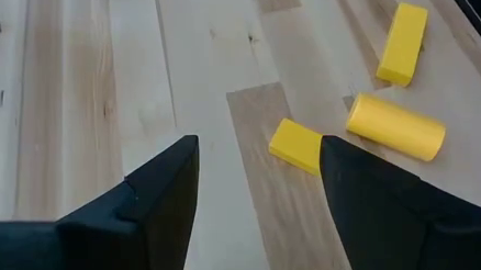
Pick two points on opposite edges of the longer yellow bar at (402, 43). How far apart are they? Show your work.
True size ≈ 2.7 cm
Edges: (386, 38), (420, 49)
Size in pixels = √((420 − 386)² + (49 − 38)²) = 36 px
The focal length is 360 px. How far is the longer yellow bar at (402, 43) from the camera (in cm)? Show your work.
Depth = focal length × true size / size in pixels = 360 × 2.7 / 36 = 27.0 cm
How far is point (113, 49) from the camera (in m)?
0.312
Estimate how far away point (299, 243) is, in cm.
23.2
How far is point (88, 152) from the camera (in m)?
0.266
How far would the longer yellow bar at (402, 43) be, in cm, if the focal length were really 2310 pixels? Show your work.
Depth = focal length × true size / size in pixels = 2310 × 2.7 / 36 = 173.2 cm
